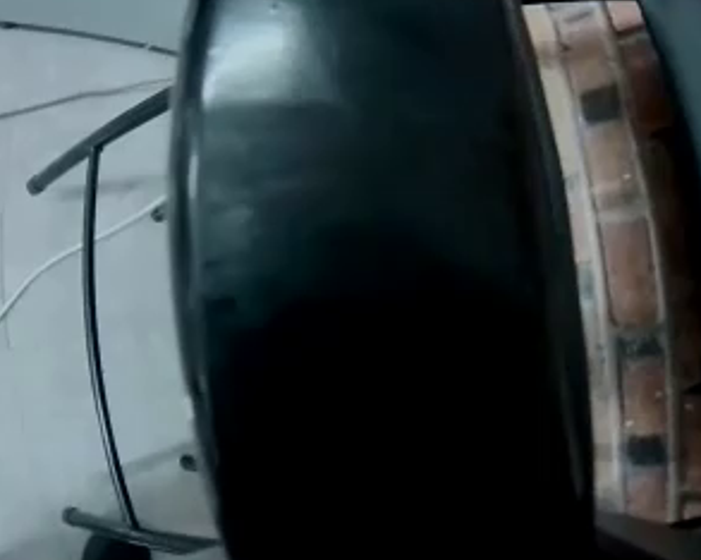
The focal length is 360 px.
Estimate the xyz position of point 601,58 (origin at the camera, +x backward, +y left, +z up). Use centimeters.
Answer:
(-27.2, -22.5, 22.8)

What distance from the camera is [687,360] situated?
0.727 feet

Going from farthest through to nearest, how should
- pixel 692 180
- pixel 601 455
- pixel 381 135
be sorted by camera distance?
pixel 601 455 > pixel 692 180 > pixel 381 135

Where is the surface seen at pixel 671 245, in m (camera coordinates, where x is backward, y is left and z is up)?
(-0.234, -0.271, 0.040)

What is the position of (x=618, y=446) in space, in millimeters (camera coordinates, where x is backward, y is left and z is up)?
(-258, -250, -160)

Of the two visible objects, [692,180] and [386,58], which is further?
[692,180]

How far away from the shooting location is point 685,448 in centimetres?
21.5

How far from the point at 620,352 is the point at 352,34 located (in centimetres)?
33.2

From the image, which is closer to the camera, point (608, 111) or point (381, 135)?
point (381, 135)

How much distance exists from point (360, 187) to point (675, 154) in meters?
0.335

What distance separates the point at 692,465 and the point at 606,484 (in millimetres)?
90

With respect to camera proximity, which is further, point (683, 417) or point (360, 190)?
point (683, 417)

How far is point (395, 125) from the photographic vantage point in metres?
0.067

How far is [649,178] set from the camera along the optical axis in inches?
9.72

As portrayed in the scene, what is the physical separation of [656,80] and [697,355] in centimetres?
26.3

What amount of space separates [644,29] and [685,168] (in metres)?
0.150

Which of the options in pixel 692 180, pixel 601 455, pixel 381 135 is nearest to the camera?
pixel 381 135

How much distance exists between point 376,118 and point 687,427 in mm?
368

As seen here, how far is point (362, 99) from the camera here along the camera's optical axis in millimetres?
69

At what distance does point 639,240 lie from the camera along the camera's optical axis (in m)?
0.253

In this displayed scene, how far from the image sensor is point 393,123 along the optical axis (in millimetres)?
67

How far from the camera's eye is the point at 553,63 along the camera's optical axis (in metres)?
0.306

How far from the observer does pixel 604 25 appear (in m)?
0.270
